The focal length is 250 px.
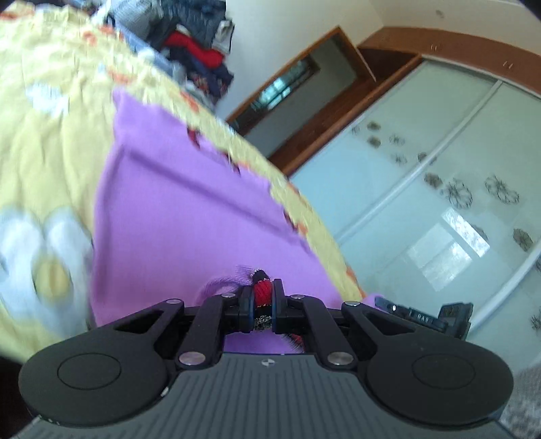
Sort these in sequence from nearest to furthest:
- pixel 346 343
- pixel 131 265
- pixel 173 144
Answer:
pixel 346 343, pixel 131 265, pixel 173 144

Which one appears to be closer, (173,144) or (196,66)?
(173,144)

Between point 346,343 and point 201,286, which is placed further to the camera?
point 201,286

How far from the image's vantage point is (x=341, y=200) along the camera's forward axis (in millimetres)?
1430

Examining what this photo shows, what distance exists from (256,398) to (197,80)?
2.273 m

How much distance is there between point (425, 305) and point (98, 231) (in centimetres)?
105.6

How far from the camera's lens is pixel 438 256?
2.863 feet

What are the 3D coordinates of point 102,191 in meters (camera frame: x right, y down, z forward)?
(-0.132, -0.028, 0.170)

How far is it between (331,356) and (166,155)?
0.315 metres

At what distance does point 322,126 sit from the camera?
269.4 cm

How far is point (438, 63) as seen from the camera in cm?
130.7

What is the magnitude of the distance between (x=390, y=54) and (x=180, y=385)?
2773 millimetres

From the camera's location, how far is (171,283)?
17.6 centimetres

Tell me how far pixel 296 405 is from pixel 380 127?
1778mm

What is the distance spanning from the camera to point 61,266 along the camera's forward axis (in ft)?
0.347

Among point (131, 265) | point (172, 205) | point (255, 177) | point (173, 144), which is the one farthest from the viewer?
point (255, 177)

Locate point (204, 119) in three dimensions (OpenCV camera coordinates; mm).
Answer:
(-184, -313, 675)

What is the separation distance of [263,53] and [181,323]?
275.0 centimetres

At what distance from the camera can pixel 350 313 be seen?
8.6cm

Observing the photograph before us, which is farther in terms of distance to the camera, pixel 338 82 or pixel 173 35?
pixel 338 82

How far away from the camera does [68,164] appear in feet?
0.502

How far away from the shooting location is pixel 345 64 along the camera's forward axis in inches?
102.16

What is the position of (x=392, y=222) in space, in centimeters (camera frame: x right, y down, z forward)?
(59.7, -2.2, 110.3)
